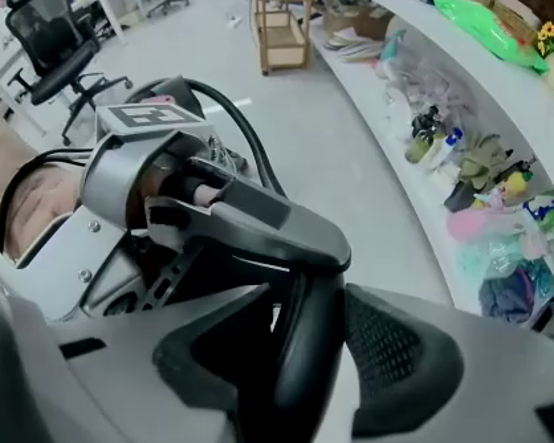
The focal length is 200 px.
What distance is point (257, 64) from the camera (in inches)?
42.32

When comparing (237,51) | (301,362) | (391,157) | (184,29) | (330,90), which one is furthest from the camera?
(184,29)

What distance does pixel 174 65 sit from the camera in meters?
1.20

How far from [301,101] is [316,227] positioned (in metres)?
1.05

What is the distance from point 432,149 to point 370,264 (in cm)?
44.8

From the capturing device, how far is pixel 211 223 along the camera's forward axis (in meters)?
0.09

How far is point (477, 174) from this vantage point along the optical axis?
0.46 m

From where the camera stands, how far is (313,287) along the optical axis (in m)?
0.10

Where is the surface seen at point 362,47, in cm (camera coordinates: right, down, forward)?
(40.2, -86.2, 70.5)

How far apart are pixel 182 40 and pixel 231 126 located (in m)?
1.42

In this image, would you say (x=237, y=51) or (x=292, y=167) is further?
(x=237, y=51)

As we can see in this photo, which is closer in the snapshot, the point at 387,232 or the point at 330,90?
the point at 387,232

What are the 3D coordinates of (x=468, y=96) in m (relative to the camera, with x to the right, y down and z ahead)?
(0.868, -0.552, 0.548)

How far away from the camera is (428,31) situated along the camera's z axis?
252 millimetres

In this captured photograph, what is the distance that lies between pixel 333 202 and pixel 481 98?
889 mm

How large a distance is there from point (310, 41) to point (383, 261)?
1275 millimetres

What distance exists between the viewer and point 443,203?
0.50m

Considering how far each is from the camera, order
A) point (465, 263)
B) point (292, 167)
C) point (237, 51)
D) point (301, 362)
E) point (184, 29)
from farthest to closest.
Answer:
point (184, 29) > point (237, 51) > point (292, 167) > point (465, 263) > point (301, 362)

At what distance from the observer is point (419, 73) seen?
2.078 feet

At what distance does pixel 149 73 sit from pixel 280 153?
1.38 metres

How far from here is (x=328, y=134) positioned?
0.85 metres

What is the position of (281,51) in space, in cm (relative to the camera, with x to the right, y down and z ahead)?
(-0.7, -94.8, 88.7)

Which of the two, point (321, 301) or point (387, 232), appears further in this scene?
point (387, 232)
